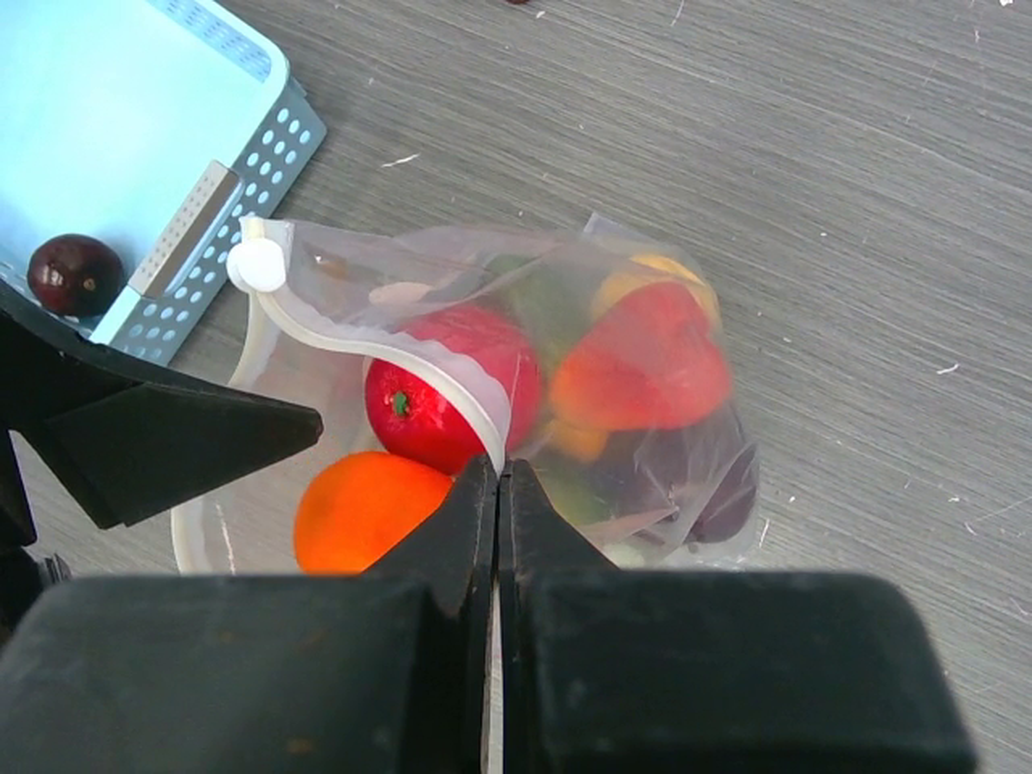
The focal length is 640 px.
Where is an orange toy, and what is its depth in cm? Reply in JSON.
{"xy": [371, 499], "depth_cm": 25.0}
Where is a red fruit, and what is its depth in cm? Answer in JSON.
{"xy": [76, 274], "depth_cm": 37.4}
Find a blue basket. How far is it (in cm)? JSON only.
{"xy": [126, 95], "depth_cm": 41.6}
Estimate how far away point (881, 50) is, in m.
0.36
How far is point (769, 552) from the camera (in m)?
0.36
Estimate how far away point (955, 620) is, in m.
0.35
